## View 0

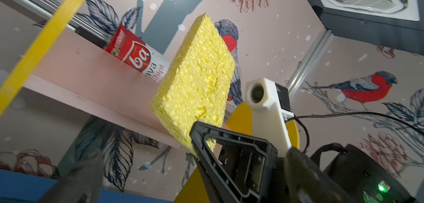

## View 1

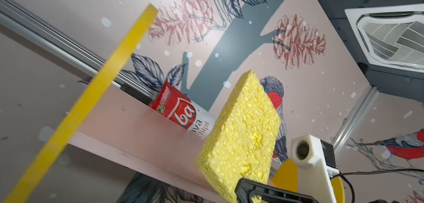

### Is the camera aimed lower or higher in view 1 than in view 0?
higher

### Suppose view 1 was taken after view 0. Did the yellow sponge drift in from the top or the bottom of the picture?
the top

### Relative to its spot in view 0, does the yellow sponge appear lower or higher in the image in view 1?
lower

